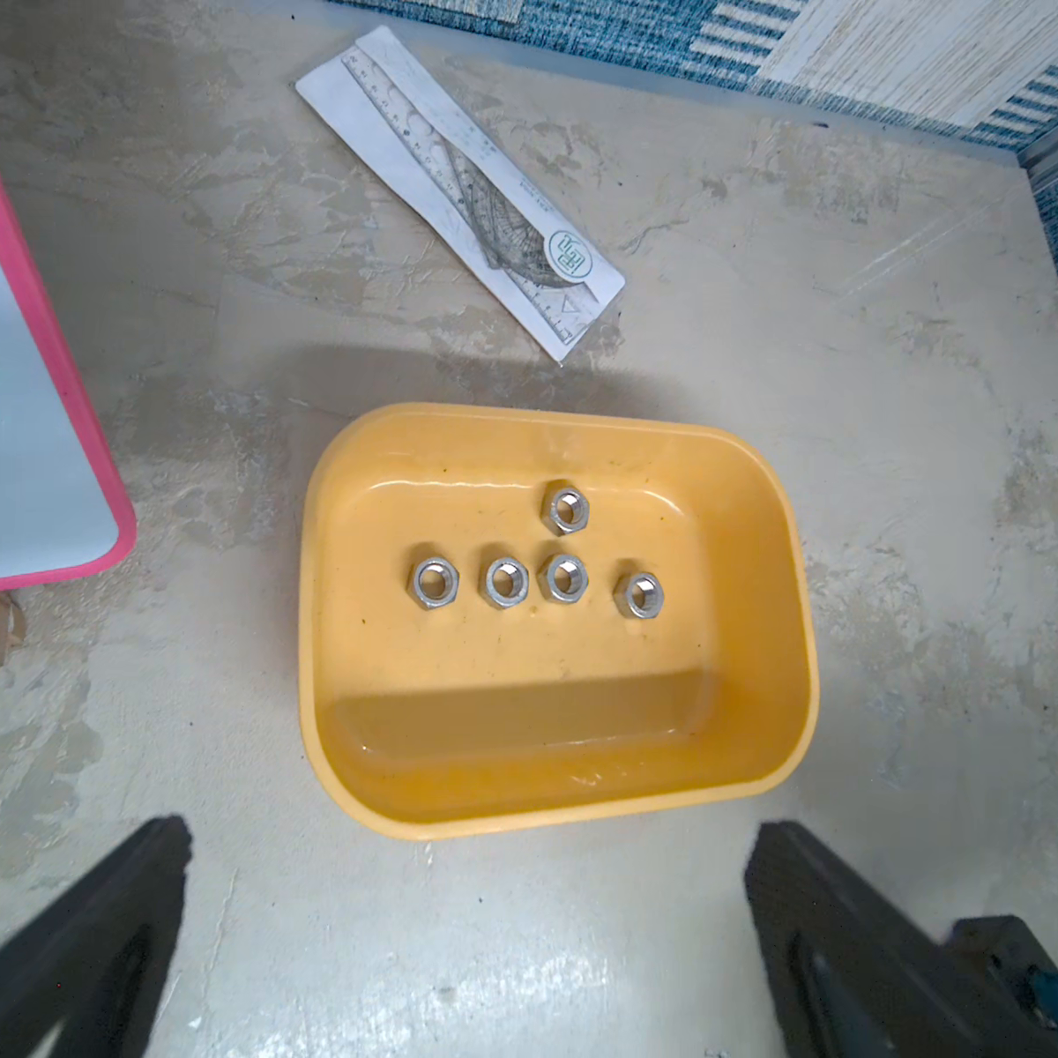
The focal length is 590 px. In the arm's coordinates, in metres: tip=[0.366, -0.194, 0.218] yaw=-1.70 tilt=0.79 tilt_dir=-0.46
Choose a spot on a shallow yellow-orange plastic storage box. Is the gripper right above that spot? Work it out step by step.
Shallow yellow-orange plastic storage box: pixel (531, 724)
Where the gripper would land: (354, 748)
Gap right in the picture ≈ 0.089 m
Gap up in the picture ≈ 0.008 m
Picture right, in the arm's axes = (cos(yaw), sin(yaw)) = (cos(-1.70), sin(-1.70)) = (-0.129, -0.992)
Picture up, in the arm's axes = (-sin(yaw), cos(yaw)) = (0.992, -0.129)
Move = gap right * picture right + gap up * picture up = 0.089 * (-0.129, -0.992) + 0.008 * (0.992, -0.129) = (-0.004, -0.089) m
Goal = tip + move = (0.366, -0.194) + (-0.004, -0.089) = (0.362, -0.283) m
Length of the move = sqrt((-0.004)^2 + (-0.089)^2) = 0.089 m
Lined up (within 0.02 m)? 0.089 >= 0.02, so no
